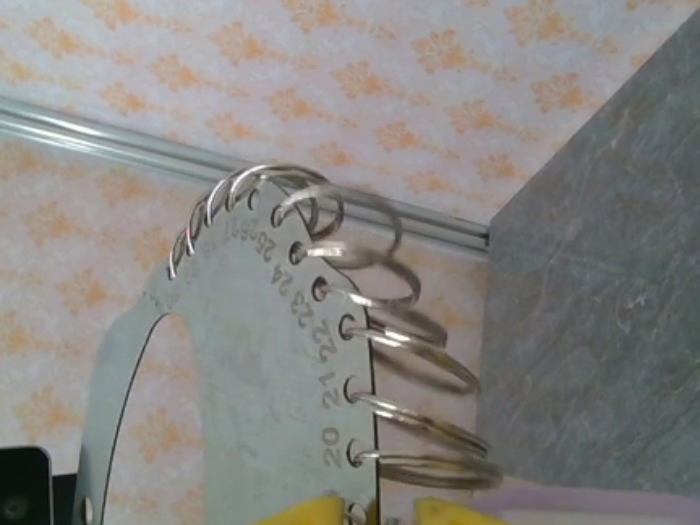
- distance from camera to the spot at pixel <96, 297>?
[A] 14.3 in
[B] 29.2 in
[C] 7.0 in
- B
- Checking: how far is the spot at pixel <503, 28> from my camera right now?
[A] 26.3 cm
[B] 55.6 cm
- B
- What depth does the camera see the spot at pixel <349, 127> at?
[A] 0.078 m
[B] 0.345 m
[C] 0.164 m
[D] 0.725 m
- D
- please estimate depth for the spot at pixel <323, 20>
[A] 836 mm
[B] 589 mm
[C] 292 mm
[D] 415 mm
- B
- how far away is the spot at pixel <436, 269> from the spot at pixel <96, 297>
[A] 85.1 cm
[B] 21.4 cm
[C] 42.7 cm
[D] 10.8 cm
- C
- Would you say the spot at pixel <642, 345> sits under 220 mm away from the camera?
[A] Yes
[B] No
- B
